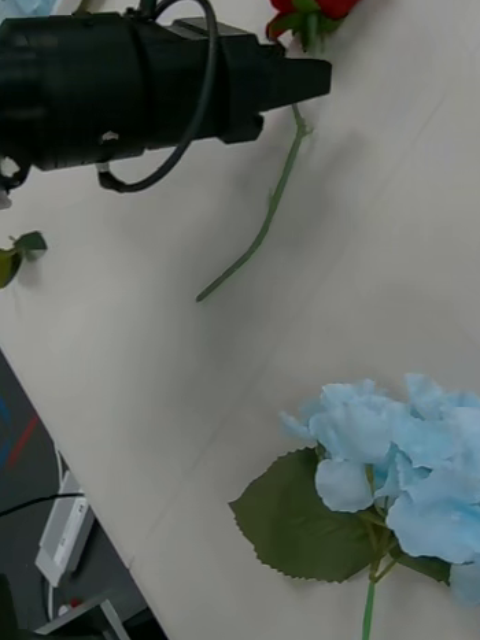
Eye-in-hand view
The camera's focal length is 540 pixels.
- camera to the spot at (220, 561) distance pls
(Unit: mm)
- 407 mm
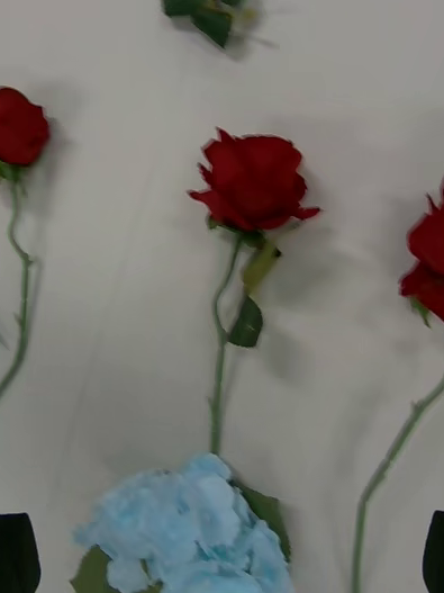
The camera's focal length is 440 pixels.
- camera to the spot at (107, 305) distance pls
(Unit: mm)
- 391 mm
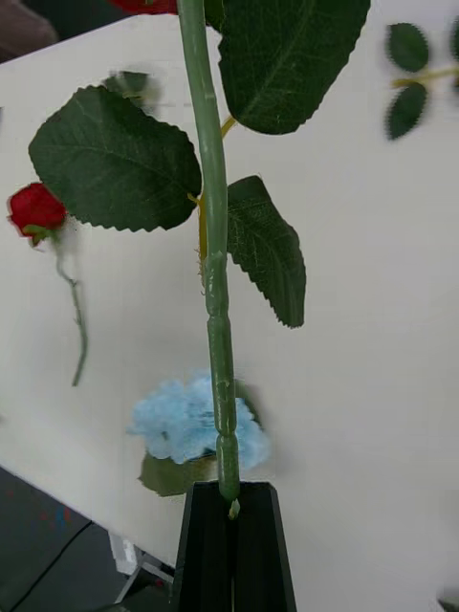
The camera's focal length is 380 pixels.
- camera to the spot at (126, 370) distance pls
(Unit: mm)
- 528 mm
